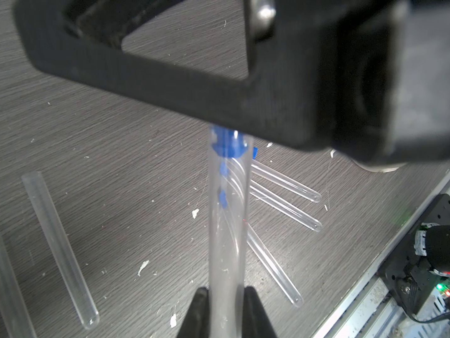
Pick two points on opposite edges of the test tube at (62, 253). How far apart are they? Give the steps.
True size ≈ 15.5 cm
Edge pixels: (29, 172), (93, 327)
Size in pixels = sqrt((93 - 29)^2 + (327 - 172)^2) = 168 px
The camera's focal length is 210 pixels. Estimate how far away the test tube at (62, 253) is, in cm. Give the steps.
Depth = focal length * true size / size in pixels = 210 * 15.5 / 168 = 19.4 cm
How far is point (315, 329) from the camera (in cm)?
25.2
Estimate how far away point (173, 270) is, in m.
0.225
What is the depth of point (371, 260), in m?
0.295
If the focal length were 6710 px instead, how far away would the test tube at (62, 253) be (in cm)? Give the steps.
Depth = focal length * true size / size in pixels = 6710 * 15.5 / 168 = 619.1 cm
